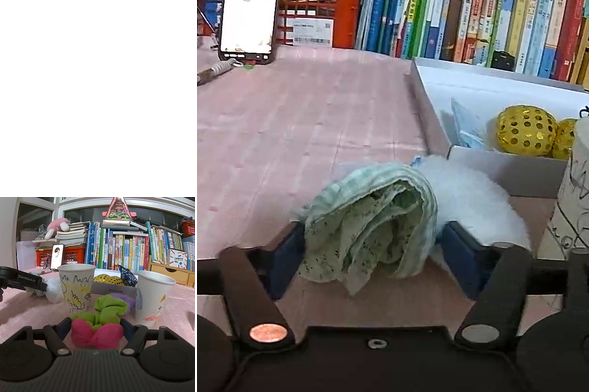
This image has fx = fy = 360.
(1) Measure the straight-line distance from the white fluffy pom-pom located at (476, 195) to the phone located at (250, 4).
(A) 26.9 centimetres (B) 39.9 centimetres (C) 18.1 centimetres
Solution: (B)
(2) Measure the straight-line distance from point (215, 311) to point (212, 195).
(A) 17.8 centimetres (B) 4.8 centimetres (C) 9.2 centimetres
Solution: (C)
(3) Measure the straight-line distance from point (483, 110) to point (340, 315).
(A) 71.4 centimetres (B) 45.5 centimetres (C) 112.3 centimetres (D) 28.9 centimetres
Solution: (D)
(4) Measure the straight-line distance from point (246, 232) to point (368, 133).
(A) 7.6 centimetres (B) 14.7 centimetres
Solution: (B)
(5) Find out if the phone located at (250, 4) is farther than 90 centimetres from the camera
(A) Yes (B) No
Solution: (B)
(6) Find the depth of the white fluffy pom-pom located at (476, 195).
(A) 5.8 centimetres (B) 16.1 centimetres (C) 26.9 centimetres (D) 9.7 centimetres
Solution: (B)
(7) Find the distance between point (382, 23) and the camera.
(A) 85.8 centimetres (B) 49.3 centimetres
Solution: (B)
